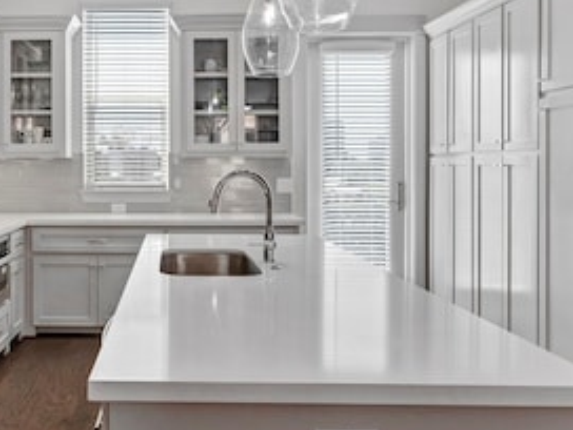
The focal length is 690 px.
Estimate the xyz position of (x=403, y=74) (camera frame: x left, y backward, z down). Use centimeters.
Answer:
(-89, -563, -112)

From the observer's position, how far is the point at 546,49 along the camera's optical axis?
389 centimetres

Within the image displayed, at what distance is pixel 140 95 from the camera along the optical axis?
511cm

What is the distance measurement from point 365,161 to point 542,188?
5.96 feet

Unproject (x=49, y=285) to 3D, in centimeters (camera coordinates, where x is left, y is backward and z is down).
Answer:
(163, -457, 49)

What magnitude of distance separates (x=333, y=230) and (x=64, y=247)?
84.5 inches

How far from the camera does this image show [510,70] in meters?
4.25

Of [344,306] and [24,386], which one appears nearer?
[344,306]

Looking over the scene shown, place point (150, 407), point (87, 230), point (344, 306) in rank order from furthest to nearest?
point (87, 230)
point (344, 306)
point (150, 407)

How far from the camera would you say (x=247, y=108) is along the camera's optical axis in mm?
5144

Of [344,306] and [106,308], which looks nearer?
[344,306]

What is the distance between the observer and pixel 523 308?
4247mm

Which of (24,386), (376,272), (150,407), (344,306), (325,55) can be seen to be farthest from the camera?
(325,55)

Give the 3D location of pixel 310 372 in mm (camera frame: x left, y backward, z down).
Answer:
(-35, -1306, 281)

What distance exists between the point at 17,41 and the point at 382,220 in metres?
3.14

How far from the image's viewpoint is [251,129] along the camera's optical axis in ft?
16.9

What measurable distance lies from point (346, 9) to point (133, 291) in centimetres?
103

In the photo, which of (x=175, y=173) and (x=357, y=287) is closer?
(x=357, y=287)

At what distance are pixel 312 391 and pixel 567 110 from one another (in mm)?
2933

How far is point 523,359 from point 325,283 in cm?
86

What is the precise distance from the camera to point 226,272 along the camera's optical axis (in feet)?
10.1

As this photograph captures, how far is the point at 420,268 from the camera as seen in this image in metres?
5.68

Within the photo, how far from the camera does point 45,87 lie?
4.82 m
